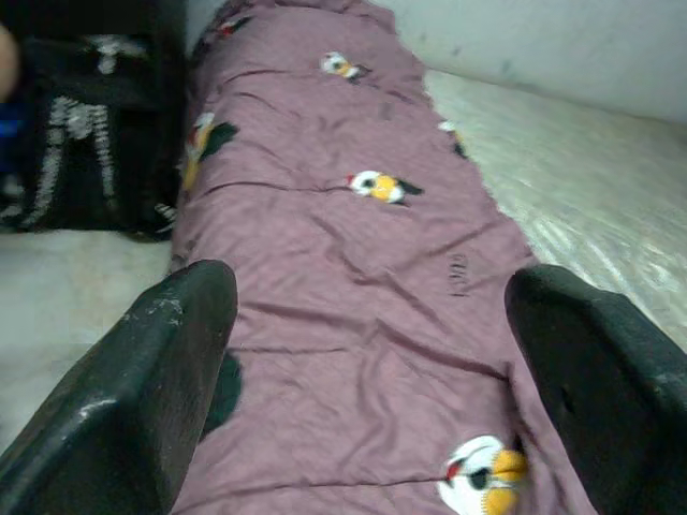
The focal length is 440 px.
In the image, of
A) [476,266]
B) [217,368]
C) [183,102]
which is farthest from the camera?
[183,102]

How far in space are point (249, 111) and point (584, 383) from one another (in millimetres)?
823

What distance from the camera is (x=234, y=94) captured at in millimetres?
850

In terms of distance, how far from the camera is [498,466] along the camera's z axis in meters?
0.393

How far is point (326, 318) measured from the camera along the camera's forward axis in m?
0.477

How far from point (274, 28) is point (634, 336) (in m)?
1.120

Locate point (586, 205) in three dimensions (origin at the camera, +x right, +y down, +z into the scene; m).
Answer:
(0.506, -0.111, 0.925)

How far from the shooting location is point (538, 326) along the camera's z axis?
88 millimetres

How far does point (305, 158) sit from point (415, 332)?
37.7 cm

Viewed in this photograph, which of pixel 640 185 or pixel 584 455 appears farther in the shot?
pixel 640 185

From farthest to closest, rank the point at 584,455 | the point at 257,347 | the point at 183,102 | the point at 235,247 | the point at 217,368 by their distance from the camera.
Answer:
the point at 183,102 → the point at 235,247 → the point at 257,347 → the point at 217,368 → the point at 584,455

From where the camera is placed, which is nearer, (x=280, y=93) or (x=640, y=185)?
(x=280, y=93)

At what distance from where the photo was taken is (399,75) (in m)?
1.103

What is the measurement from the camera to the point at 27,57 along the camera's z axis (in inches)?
33.90

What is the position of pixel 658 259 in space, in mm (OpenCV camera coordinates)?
(590, 3, 828)

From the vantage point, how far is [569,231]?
823 mm

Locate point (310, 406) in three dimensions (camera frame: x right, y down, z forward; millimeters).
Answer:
(-34, 137, 403)

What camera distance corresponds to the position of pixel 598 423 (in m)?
0.069

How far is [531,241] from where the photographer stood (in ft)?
2.493

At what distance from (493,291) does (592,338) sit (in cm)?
54.8

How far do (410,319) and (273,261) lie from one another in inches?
7.07

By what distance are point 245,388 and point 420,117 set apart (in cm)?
73.9

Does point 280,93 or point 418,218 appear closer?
point 418,218
